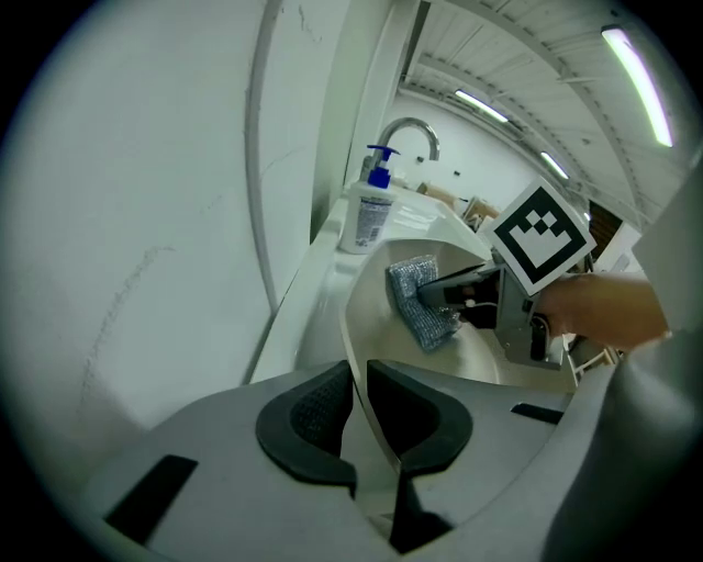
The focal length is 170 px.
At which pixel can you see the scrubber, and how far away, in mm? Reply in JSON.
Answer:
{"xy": [417, 303], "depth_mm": 210}

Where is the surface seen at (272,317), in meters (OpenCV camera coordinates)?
(-0.075, 0.034, 0.139)

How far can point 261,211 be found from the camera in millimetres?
83

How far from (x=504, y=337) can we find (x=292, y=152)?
24.1cm

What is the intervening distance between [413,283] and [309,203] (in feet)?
0.531

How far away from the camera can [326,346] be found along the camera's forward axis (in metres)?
0.169

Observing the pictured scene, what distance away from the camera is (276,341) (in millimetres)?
117

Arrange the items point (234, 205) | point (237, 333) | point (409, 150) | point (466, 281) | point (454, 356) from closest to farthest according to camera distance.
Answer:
1. point (234, 205)
2. point (237, 333)
3. point (466, 281)
4. point (454, 356)
5. point (409, 150)

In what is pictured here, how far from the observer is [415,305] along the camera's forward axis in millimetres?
207

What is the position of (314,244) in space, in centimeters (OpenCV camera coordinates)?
(-5.4, -4.9, 21.5)

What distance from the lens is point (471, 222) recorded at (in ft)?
11.455

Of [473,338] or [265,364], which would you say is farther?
[473,338]

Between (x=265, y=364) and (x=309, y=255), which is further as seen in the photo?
(x=309, y=255)

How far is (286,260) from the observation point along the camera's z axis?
0.138 m

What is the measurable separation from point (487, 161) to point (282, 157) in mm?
5494

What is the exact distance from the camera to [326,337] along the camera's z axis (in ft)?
0.578

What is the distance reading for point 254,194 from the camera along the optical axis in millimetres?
74

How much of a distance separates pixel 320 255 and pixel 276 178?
119 millimetres
